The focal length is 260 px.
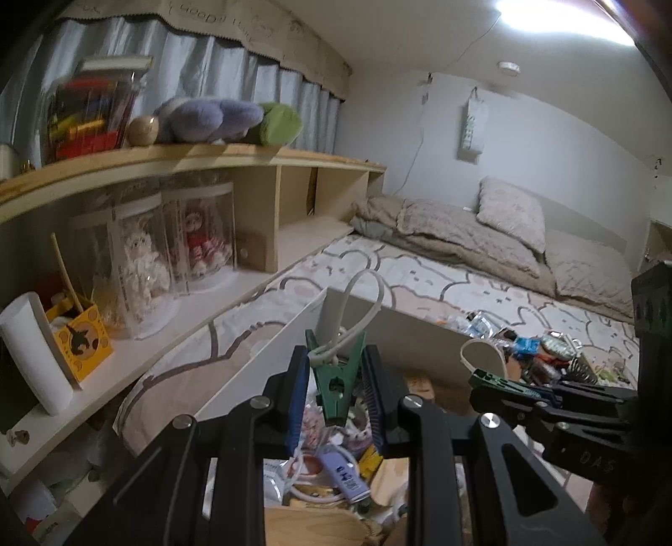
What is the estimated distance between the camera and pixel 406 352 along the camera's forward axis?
1.156 ft

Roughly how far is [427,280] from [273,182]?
544mm

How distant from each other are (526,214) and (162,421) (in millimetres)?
1420

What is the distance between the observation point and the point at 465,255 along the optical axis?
920 millimetres

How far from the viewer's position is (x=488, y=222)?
98.1cm

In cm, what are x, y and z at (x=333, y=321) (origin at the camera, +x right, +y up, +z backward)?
(0.0, -4.9, -38.0)

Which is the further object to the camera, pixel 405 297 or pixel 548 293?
pixel 548 293

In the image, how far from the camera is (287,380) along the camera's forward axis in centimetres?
9.4

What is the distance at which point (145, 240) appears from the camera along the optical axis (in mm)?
351

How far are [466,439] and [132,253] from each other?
1.519 ft

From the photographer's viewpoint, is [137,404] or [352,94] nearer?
[137,404]

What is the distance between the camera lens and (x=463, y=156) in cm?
113.5

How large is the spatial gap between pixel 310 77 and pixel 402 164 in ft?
2.26

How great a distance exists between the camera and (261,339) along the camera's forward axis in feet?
1.35

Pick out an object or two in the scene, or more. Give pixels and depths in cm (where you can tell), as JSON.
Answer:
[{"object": "white looped tie", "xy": [361, 303]}, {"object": "green clip", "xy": [334, 391], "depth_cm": 10.5}, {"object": "open white box", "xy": [252, 361], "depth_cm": 21.9}]

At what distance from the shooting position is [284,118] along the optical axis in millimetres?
407

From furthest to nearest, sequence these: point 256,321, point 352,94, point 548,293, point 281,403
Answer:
point 352,94 > point 548,293 > point 256,321 > point 281,403

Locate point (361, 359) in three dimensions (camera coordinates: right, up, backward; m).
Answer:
(0.013, -0.032, -0.114)
